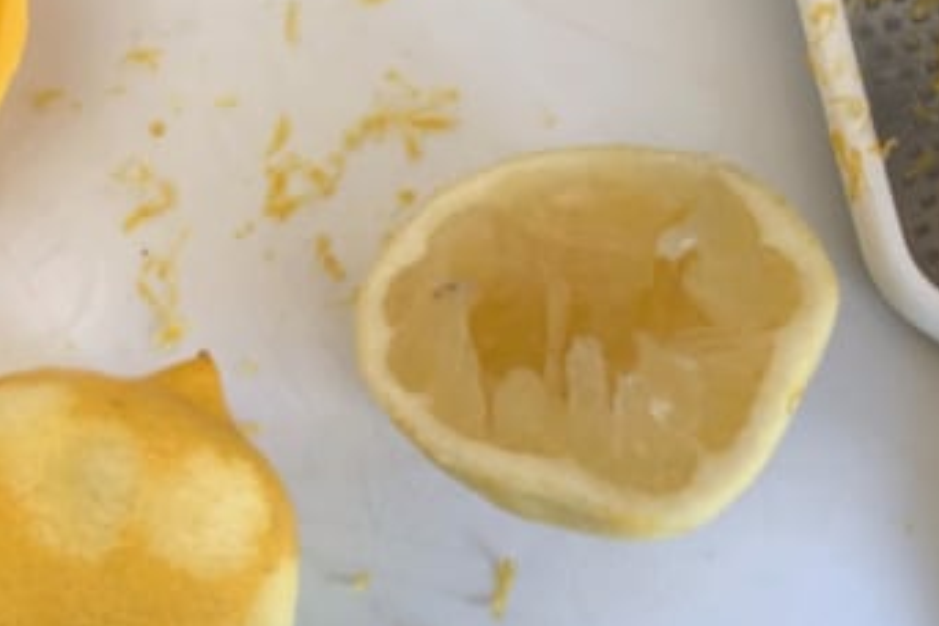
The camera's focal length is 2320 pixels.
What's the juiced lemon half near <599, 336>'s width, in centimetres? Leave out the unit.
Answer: 7.6
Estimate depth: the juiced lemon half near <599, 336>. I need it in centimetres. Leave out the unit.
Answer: 38.2
